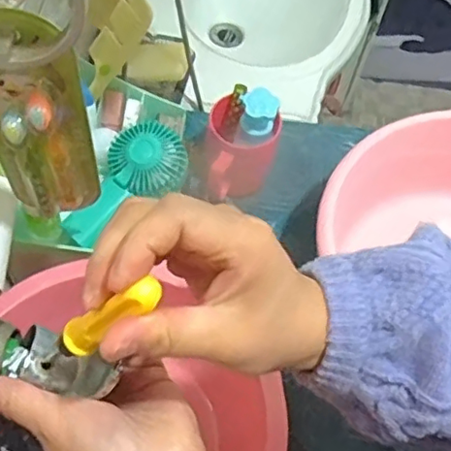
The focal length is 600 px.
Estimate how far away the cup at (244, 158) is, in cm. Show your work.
Endpoints: (231, 94), (231, 198)
Physical span: about 12.3 cm
Span in pixels = 198 - 94 = 104 px
Distance from the camera = focal length * physical span / span in pixels = 600 * 12.3 / 104 = 71.0 cm
